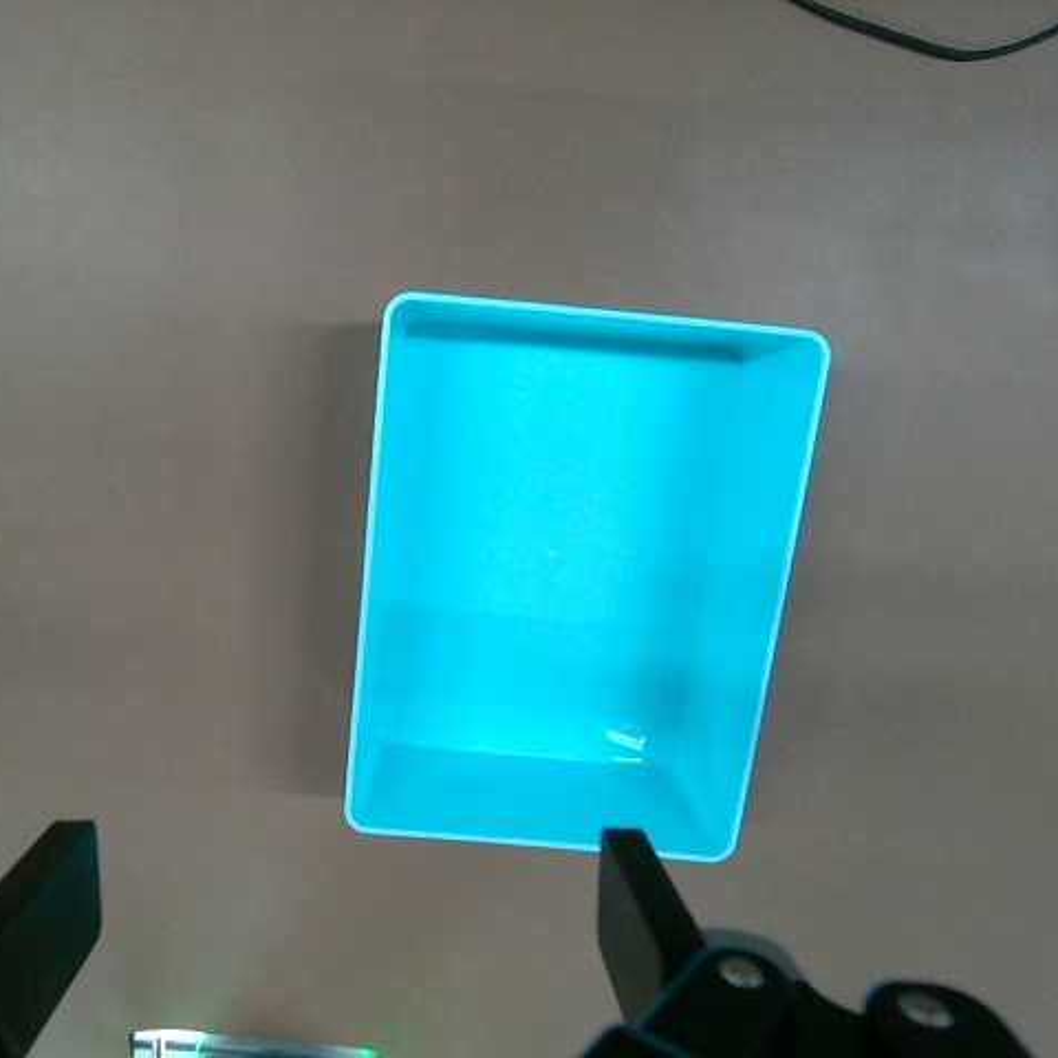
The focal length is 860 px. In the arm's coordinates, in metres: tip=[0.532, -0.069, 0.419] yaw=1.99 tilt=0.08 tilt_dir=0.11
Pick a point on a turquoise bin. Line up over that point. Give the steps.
Turquoise bin: pixel (587, 490)
Spot straight below the gripper: (405, 507)
Offset right in the picture ≈ 0.116 m
Offset up in the picture ≈ 0.010 m
Picture right, in the arm's axes = (cos(yaw), sin(yaw)) = (cos(1.99), sin(1.99)) = (-0.407, 0.913)
Picture up, in the arm's axes = (-sin(yaw), cos(yaw)) = (-0.913, -0.407)
Move = offset right × picture right + offset up × picture up = 0.116 × (-0.407, 0.913) + 0.010 × (-0.913, -0.407) = (-0.056, 0.102) m
Goal = tip + move = (0.532, -0.069) + (-0.056, 0.102) = (0.476, 0.033) m
Distance to move = √((-0.056)² + 0.102²) = 0.116 m
Lined up before the move (within 0.02 m)? 0.116 ≥ 0.02, so no
